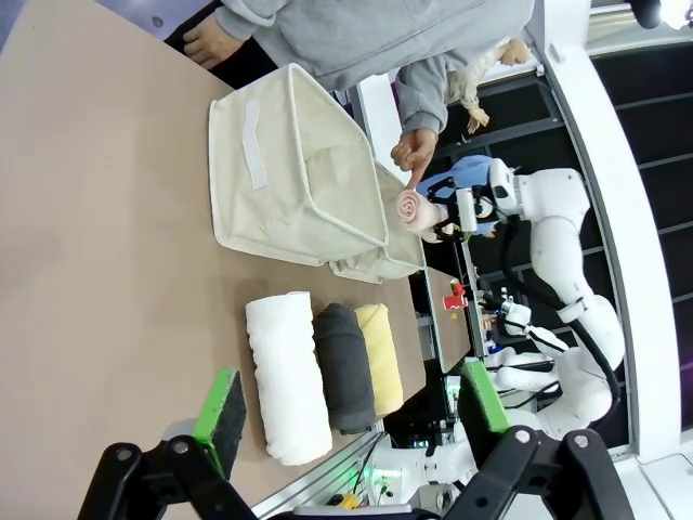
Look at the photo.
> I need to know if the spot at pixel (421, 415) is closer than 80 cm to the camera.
Nope.
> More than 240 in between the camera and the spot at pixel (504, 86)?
Nope.
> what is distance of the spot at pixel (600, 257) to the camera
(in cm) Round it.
385 cm.
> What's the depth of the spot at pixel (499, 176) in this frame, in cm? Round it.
The camera is 65 cm from the spot at pixel (499, 176).
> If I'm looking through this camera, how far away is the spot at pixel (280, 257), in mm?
Maybe 582 mm.
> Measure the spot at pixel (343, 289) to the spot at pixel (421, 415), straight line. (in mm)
Somewhere around 1439 mm.
